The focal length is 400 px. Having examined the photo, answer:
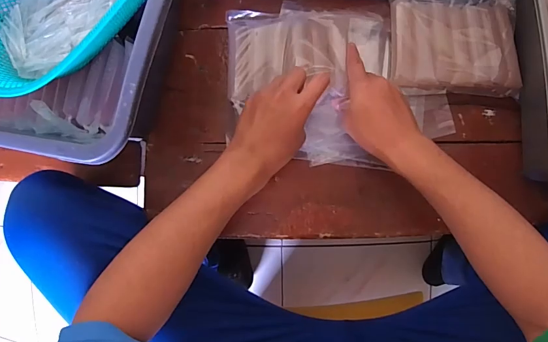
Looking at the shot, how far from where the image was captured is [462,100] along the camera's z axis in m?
0.482

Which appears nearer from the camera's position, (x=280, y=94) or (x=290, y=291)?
(x=280, y=94)

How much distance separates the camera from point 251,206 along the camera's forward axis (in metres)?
0.503

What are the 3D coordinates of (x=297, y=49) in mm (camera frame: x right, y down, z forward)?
(29, -150, 483)

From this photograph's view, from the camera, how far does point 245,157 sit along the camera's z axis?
0.412 meters

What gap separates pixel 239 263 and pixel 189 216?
35.8 centimetres

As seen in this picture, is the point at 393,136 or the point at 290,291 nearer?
the point at 393,136

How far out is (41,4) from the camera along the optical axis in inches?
17.85

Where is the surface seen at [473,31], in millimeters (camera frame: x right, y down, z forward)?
(258, -178, 450)

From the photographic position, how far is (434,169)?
371 mm

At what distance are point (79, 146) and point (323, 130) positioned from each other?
296 millimetres

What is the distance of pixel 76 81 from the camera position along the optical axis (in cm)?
45.5

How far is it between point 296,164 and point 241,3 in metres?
0.236

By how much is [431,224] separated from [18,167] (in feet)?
1.966

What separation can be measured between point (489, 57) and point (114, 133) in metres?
0.447

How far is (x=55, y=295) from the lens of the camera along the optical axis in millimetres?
373

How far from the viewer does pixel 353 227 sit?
1.607 ft

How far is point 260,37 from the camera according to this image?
0.492 meters

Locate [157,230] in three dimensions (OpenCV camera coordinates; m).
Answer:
(-0.112, 0.058, 0.373)

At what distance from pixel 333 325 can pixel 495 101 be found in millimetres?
377
